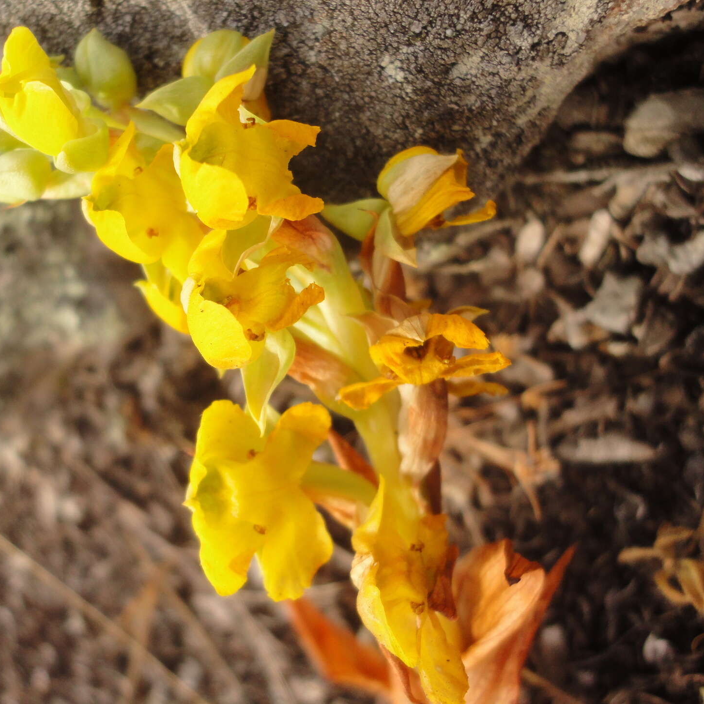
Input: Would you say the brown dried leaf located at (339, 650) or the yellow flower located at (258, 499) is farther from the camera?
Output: The brown dried leaf is the farther one.
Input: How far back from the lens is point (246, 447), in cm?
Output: About 8.0 cm from the camera.
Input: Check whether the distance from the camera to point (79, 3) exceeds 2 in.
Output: Yes.
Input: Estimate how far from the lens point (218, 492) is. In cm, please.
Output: About 7.7 cm from the camera.
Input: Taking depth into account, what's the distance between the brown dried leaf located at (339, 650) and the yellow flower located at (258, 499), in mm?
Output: Best guess: 42 mm.
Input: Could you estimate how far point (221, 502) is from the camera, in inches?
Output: Somewhere near 3.0 in.
